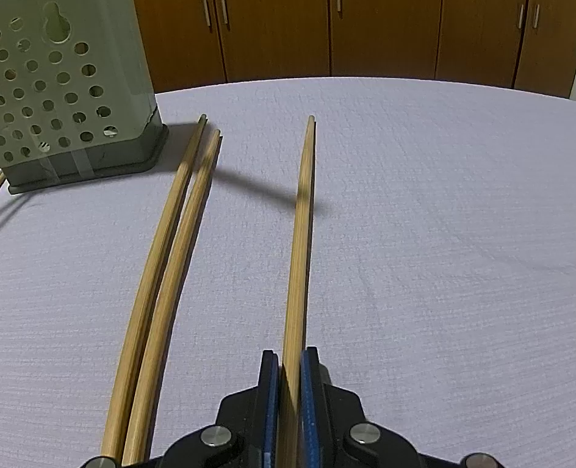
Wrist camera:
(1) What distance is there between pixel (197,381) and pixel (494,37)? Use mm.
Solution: around 1635 mm
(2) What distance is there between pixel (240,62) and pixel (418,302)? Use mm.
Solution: around 1335 mm
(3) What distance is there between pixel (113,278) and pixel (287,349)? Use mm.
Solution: around 96 mm
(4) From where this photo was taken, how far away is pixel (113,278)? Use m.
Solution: around 0.171 m
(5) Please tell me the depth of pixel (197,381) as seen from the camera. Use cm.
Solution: around 13.1 cm
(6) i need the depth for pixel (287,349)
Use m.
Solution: around 0.135 m
